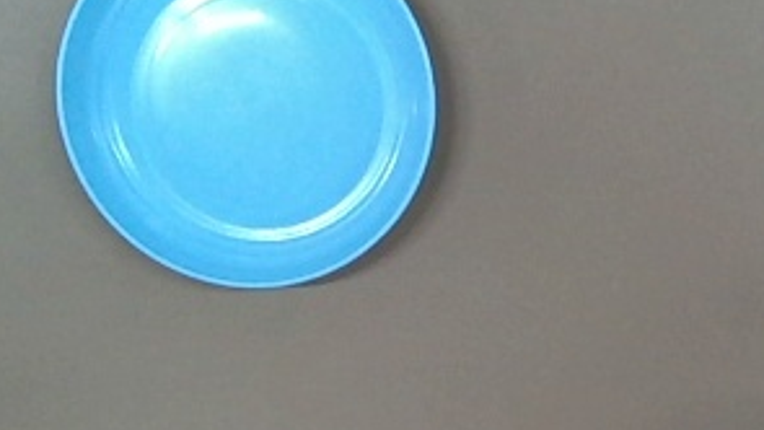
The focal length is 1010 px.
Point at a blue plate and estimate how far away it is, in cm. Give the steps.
Location: (247, 97)
Endpoints: (55, 98), (436, 98)
Apparent size = 436 - 55 = 381 px
Real size ≈ 20.3 cm
Depth = focal length × real size / apparent size = 1010 × 20.3 / 381 = 53.8 cm
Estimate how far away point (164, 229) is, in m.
0.557
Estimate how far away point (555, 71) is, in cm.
55.2
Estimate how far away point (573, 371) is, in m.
0.587
